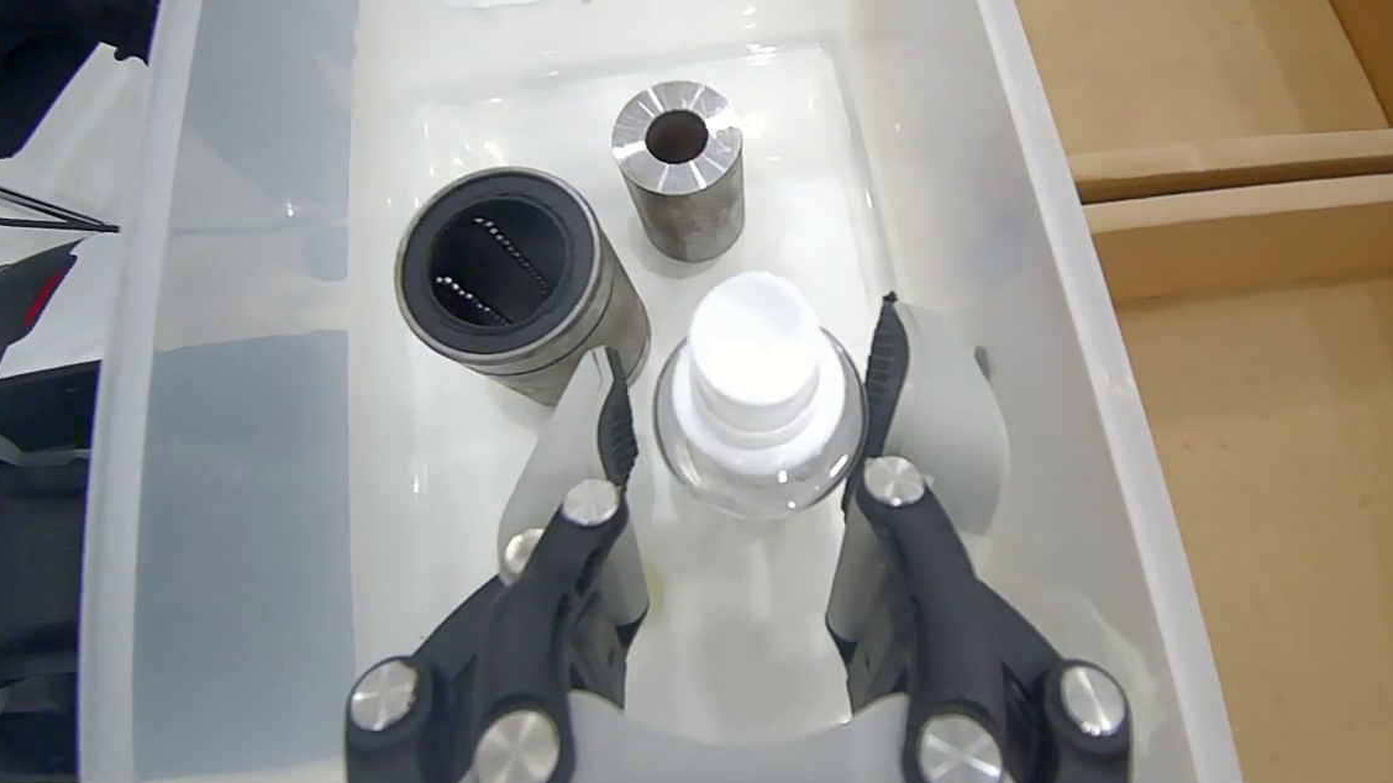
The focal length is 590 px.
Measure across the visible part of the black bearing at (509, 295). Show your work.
Real span ≈ 4.9 cm
Edges: (424, 341), (609, 242)
Apparent span = √((609 - 424)² + (341 - 242)²) = 210 px
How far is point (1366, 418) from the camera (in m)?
0.196
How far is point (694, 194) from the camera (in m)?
0.168
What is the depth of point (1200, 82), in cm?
23.0
